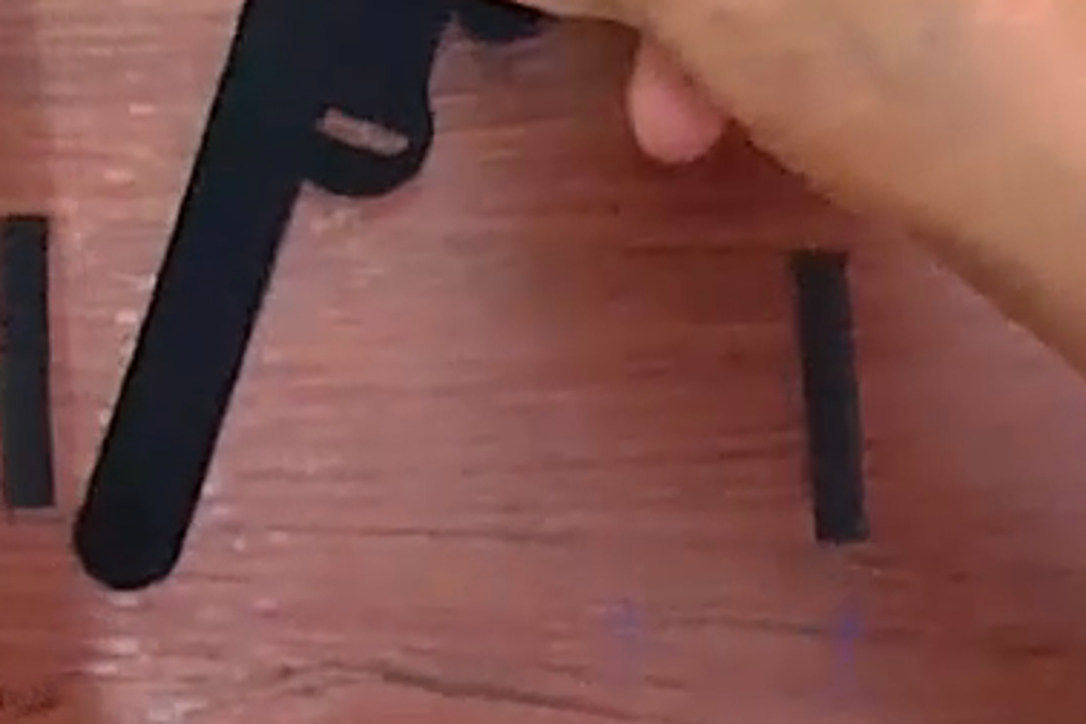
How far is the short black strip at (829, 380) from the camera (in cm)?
32.1
